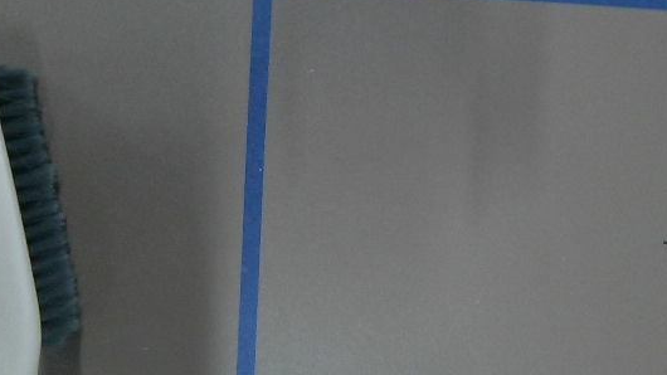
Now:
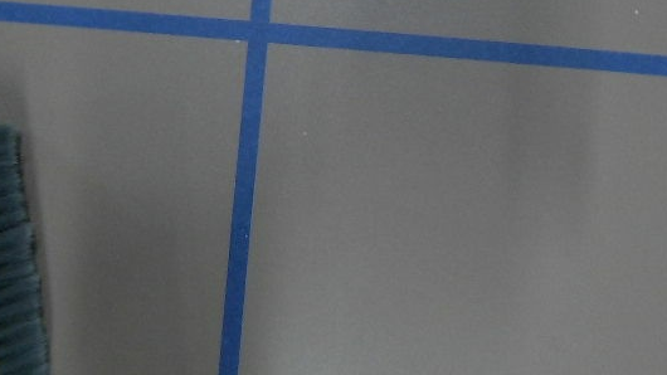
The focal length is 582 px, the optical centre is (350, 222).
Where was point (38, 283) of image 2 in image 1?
[63, 221]
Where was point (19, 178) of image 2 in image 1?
[38, 121]
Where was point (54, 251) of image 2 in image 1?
[77, 190]
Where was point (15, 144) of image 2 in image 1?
[33, 87]
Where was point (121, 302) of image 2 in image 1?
[144, 236]
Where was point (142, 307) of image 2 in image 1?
[165, 240]
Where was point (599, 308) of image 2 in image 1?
[585, 225]
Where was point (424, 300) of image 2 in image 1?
[427, 223]
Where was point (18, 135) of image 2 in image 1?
[34, 79]
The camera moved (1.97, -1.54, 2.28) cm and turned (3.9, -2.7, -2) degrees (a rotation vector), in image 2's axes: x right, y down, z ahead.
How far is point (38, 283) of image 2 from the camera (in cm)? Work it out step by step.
In image 1: (63, 221)
Lens distortion: small
Without the rotation = (63, 221) rotated by (-3.9, 2.7, 2) degrees = (95, 251)
Parallax in x = 95 - 38 = 57 px
Pixels from centre = 95 - 350 = -255 px
Depth = (focal length * move right - pixels from centre * move ahead) / parallax = (582 * 1.97 - (-255) * 2.28) / 57 = (1146.54 - (-581.4)) / 57 = 1727.94 / 57 = 30.3 cm
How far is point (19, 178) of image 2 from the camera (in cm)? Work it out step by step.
In image 1: (38, 121)
Lens distortion: small
Without the rotation = (38, 121) rotated by (-3.9, 2.7, 2) degrees = (78, 153)
Parallax in x = 78 - 19 = 59 px
Pixels from centre = 78 - 350 = -272 px
Depth = (focal length * move right - pixels from centre * move ahead) / parallax = (582 * 1.97 - (-272) * 2.28) / 59 = (1146.54 - (-620.16)) / 59 = 1766.7 / 59 = 29.9 cm
